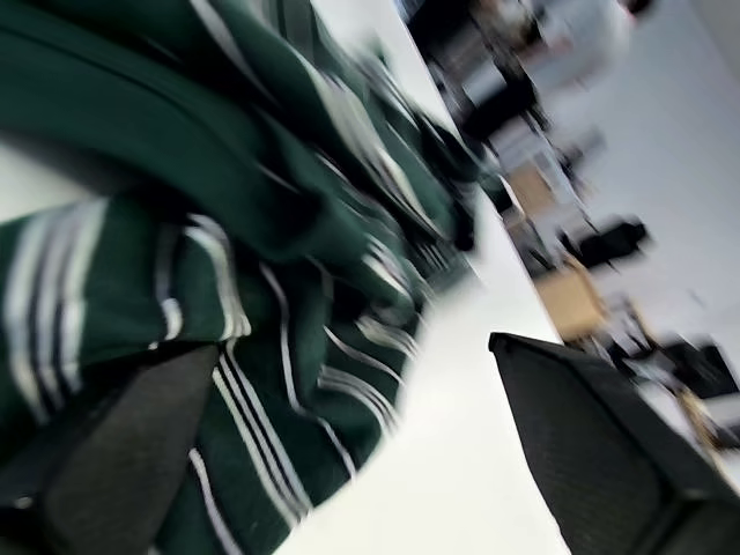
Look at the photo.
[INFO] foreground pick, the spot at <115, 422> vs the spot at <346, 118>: the spot at <115, 422>
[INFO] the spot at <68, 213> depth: 8 centimetres
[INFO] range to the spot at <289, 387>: 11 centimetres
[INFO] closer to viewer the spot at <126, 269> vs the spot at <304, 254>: the spot at <126, 269>
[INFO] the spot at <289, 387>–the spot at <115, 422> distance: 5 centimetres
